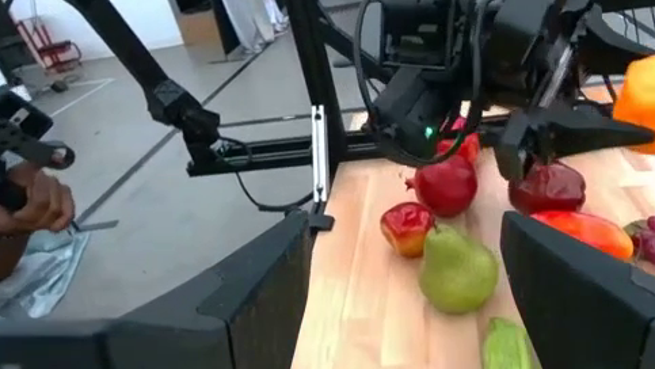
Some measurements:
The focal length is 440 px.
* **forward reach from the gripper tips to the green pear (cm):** 25.3
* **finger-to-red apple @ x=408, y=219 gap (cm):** 39.5
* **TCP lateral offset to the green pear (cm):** right 7.3
